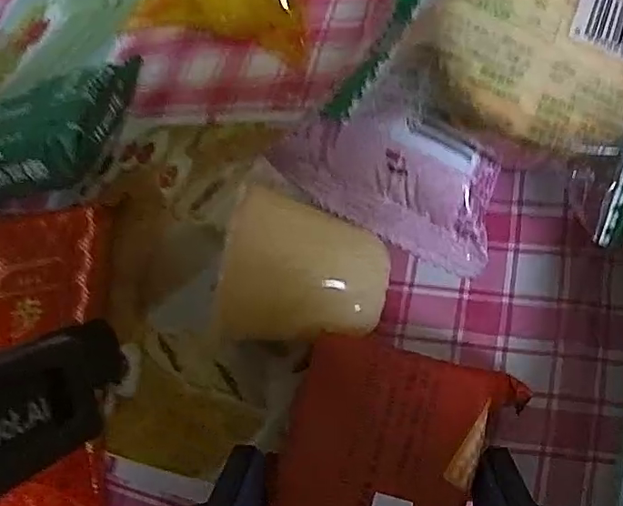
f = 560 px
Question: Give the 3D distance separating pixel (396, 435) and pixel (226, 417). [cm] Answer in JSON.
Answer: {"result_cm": 5.7}

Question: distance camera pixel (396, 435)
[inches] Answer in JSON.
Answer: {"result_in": 4.2}

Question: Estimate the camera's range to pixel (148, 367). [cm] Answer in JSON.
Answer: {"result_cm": 15.9}

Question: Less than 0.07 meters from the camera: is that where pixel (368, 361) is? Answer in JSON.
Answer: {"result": false}

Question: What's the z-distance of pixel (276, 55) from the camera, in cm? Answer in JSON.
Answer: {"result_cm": 19.5}

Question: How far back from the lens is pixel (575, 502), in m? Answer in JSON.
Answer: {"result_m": 0.112}

